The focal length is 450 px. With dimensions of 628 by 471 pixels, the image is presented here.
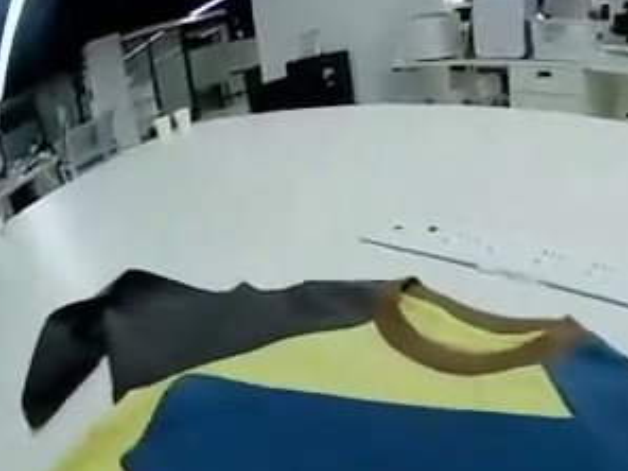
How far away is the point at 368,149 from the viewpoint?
729 mm

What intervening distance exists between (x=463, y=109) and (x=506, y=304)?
29.20 inches

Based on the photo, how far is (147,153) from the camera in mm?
1418

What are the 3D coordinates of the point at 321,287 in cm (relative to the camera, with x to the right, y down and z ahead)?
(0.6, 4.0, 34.8)

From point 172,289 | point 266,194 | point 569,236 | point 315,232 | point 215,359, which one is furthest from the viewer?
point 266,194

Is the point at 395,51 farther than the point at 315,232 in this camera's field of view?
Yes

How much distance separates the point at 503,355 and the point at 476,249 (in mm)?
140

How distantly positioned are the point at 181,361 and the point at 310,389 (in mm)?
113

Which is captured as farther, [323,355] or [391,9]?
[391,9]

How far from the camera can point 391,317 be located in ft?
0.950

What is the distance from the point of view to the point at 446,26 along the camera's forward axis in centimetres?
226.0

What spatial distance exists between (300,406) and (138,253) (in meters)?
0.397

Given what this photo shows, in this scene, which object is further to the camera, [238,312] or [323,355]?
[238,312]

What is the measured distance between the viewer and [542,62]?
1.849 m

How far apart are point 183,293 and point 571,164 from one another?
0.480 m

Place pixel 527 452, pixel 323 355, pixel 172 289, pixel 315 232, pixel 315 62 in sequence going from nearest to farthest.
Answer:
pixel 527 452, pixel 323 355, pixel 172 289, pixel 315 232, pixel 315 62

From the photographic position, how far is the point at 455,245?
1.218ft

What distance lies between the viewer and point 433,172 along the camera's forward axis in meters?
0.553

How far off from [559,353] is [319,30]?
278.1 cm

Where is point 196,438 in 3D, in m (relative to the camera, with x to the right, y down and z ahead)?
(-0.075, 0.110, 0.235)

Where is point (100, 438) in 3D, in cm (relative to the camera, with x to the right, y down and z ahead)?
(-15.6, 12.3, 26.1)

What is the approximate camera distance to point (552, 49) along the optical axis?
1.837 m

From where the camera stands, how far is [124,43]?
5.342 meters
